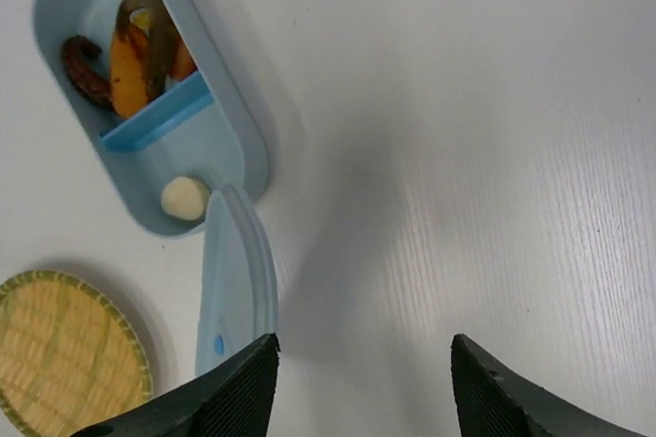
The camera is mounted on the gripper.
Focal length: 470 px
| the woven plate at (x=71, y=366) left or right of hand | Left. |
| end effector to the woven plate axial | 122 mm. |
